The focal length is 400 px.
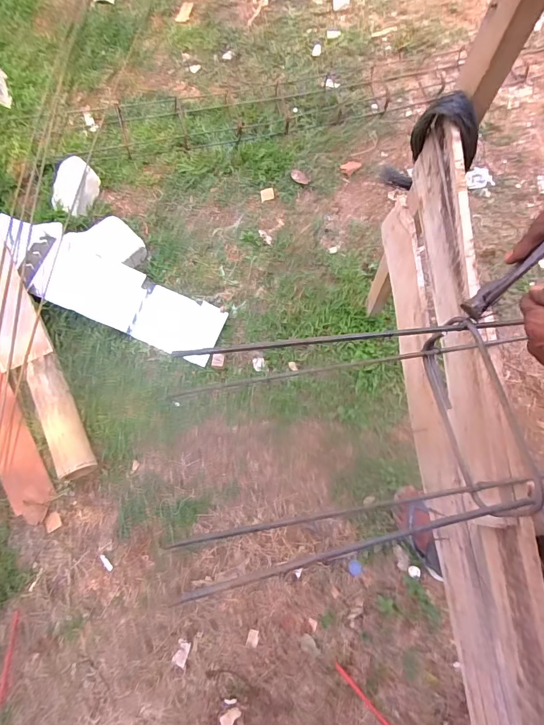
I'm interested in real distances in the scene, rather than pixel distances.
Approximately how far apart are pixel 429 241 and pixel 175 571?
0.991m

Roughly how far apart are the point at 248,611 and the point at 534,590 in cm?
82.2

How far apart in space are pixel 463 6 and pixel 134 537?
2.550 m

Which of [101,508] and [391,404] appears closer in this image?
[101,508]

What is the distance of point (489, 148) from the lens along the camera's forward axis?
159.3 centimetres

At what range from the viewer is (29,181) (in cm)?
146.5

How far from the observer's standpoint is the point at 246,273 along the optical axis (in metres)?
1.395

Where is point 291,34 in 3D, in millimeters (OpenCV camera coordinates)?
(86, -1474, 1804)

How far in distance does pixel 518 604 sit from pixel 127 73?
210.9 cm

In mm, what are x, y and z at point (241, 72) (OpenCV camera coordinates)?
(-131, -1232, 1706)

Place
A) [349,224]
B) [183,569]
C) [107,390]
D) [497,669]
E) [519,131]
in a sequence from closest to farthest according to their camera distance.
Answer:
[497,669] < [183,569] < [107,390] < [349,224] < [519,131]

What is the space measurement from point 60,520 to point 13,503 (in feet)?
0.450

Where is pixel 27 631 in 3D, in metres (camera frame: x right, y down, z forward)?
(-0.605, 0.666, 0.995)

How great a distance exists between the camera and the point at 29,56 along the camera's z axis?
1717 millimetres

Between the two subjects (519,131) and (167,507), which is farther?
(519,131)

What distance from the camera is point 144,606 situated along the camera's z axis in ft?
3.342

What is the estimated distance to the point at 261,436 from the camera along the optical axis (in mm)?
1216

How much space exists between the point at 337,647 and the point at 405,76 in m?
2.094

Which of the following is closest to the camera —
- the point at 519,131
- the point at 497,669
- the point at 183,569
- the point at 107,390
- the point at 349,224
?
the point at 497,669

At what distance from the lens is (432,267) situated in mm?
670

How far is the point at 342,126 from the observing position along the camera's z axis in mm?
1630

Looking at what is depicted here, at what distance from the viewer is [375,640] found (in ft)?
3.418
